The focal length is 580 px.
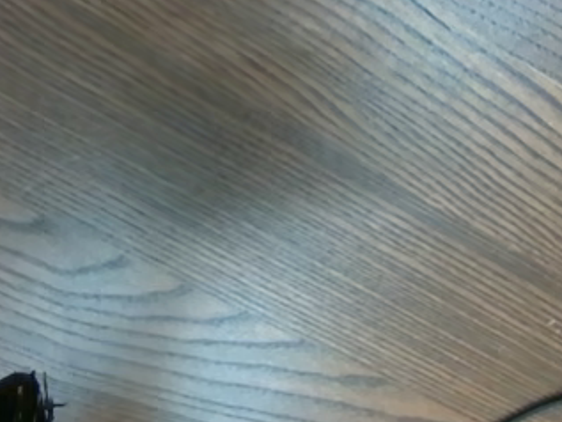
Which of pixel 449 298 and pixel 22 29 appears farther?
pixel 449 298

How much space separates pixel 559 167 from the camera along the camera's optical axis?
25.0 centimetres

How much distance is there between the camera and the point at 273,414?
0.302 metres

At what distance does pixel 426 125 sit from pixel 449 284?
8.0 centimetres

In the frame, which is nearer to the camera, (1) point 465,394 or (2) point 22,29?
(2) point 22,29

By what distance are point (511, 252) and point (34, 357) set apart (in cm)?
23.6

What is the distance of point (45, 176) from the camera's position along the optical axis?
257mm

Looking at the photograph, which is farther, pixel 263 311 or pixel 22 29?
pixel 263 311

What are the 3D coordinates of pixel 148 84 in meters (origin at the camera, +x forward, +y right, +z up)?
(0.242, -0.054, 0.052)

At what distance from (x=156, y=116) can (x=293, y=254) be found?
0.086 meters

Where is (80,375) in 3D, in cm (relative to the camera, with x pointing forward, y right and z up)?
(29.5, -9.9, -8.1)

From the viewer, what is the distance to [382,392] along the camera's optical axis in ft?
0.972

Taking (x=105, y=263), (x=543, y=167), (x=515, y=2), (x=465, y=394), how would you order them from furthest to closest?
(x=465, y=394) > (x=105, y=263) > (x=543, y=167) > (x=515, y=2)

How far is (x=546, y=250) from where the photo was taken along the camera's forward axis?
0.869 ft

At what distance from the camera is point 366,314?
280mm

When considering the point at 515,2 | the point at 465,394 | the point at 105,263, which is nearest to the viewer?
the point at 515,2

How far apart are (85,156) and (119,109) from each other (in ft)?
0.086

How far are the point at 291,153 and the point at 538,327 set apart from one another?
15.3 centimetres

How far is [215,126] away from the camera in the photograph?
24.7 centimetres

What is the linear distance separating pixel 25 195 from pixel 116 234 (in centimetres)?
4.1

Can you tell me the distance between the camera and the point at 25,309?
28.2 cm

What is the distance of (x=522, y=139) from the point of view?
9.66 inches

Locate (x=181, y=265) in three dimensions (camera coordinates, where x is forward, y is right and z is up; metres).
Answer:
(0.272, -0.045, -0.025)
